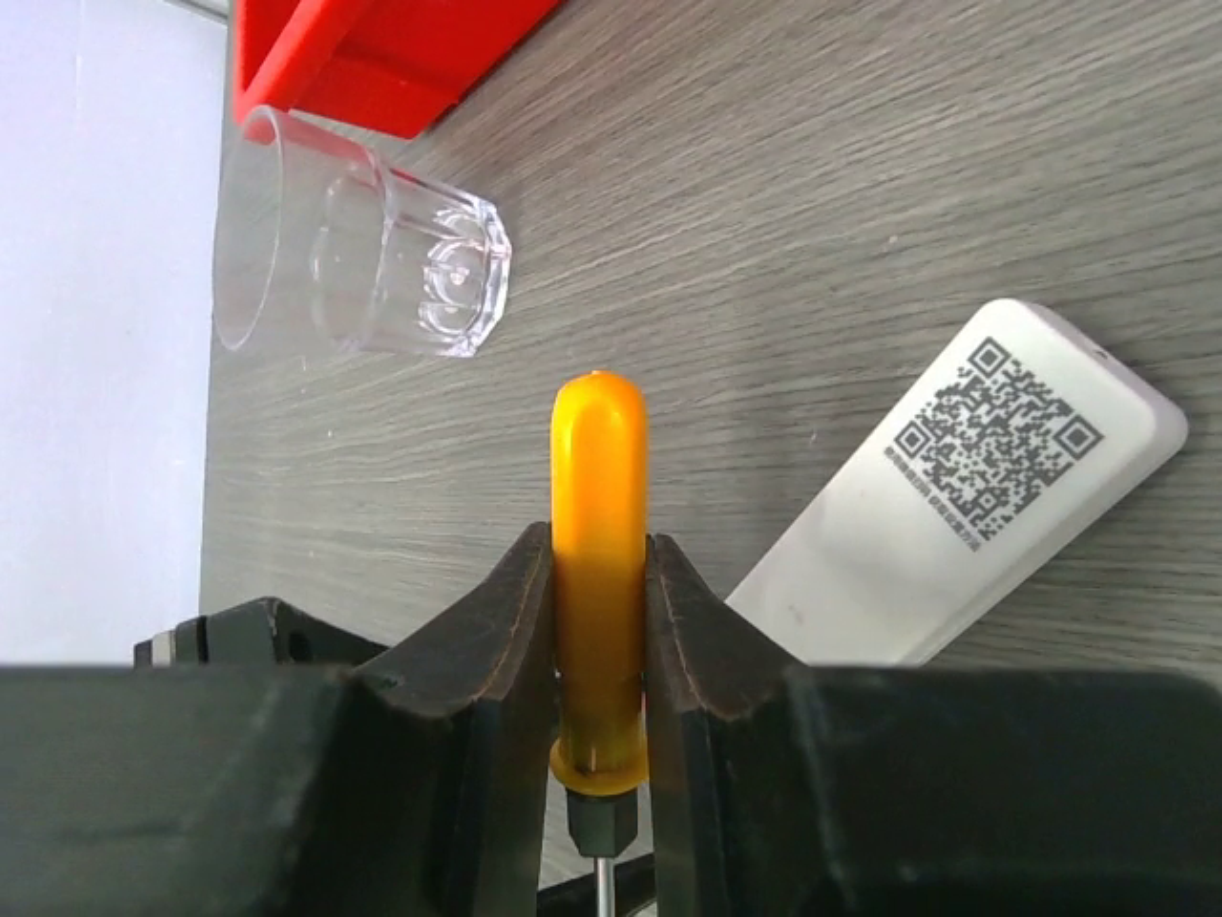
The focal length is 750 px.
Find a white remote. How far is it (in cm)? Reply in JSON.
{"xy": [1024, 430], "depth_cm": 12.8}
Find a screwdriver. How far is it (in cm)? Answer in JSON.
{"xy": [600, 425], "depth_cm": 11.4}
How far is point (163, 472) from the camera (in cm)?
66.5
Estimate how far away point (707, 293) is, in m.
0.21
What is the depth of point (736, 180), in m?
0.20
